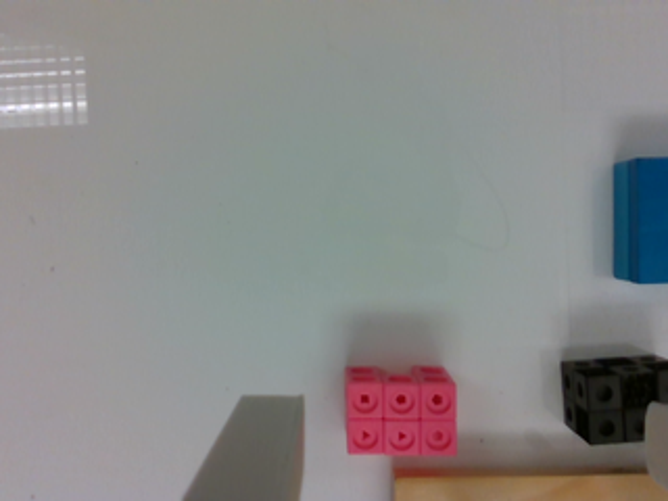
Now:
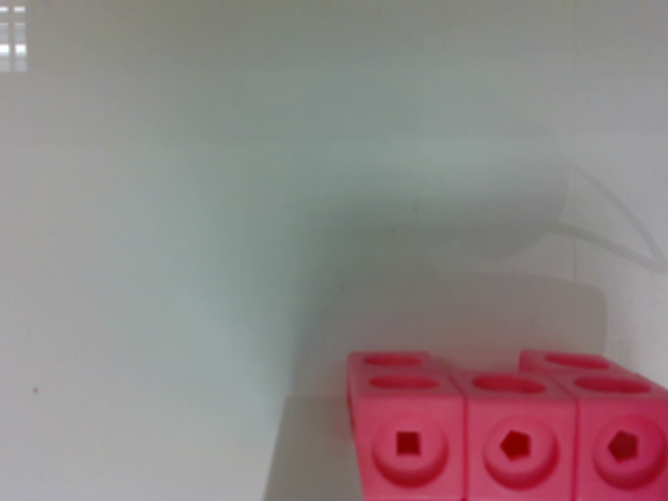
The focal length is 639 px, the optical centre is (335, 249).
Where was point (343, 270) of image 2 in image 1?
[350, 337]
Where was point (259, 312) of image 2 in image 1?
[316, 355]
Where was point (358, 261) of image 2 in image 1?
[356, 334]
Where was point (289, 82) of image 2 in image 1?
[326, 262]
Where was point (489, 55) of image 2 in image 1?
[407, 248]
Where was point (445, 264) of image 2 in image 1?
[392, 333]
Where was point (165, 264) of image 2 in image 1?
[278, 337]
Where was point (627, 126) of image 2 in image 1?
[465, 275]
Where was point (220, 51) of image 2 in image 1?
[298, 251]
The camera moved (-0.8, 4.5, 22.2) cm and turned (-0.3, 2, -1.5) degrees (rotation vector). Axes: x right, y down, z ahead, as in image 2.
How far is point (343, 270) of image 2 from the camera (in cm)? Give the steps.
Same point in image 1: (350, 337)
Lens distortion: small
Corrected for the turn = (350, 337) rotated by (0.3, -2, 1.5) degrees = (325, 334)
Disparity in y = 334 - 270 = 64 px
Pixels from centre = 334 - 249 = 85 px
Depth = (focal length * move down - pixels from centre * move ahead) / disparity = (639 * 4.5 - 85 * 22.2) / 64 = (2875.5 - 1887) / 64 = 988.5 / 64 = 15.4 cm
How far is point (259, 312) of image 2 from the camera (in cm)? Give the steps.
Same point in image 1: (316, 355)
Lens distortion: small
Corrected for the turn = (316, 355) rotated by (0.3, -2, 1.5) degrees = (291, 351)
Disparity in y = 351 - 312 = 39 px
Pixels from centre = 351 - 249 = 102 px
Depth = (focal length * move down - pixels from centre * move ahead) / disparity = (639 * 4.5 - 102 * 22.2) / 39 = (2875.5 - 2264.4) / 39 = 611.1 / 39 = 15.7 cm
